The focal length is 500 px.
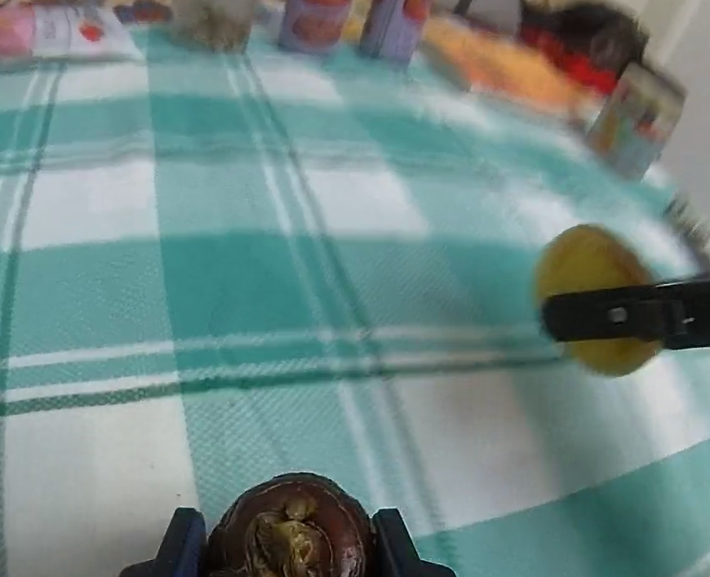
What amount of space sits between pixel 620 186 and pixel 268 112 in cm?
41.5

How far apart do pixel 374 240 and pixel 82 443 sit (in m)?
0.199

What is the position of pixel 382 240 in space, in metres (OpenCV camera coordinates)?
(0.017, -0.029, 0.305)

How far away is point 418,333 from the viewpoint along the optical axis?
26.1cm

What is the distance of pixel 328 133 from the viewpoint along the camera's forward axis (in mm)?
381

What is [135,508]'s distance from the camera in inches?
6.18

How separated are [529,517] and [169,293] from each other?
20.0 cm

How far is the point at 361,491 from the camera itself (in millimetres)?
190

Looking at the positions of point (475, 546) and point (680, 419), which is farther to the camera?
point (680, 419)

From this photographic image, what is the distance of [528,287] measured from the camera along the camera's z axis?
324mm

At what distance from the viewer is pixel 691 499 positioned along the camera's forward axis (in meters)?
0.250

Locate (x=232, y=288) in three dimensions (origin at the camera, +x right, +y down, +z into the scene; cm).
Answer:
(-5.9, -0.1, 24.3)

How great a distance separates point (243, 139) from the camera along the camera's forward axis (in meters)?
0.343

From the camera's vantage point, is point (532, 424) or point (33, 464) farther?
point (532, 424)

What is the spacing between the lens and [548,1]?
1.248m

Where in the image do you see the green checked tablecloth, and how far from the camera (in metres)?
(144, 278), 0.231 metres

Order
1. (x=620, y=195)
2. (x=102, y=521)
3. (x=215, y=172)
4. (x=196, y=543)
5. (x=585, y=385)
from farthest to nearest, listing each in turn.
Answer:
(x=620, y=195) → (x=215, y=172) → (x=585, y=385) → (x=102, y=521) → (x=196, y=543)

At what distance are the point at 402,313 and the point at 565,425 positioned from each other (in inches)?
4.30
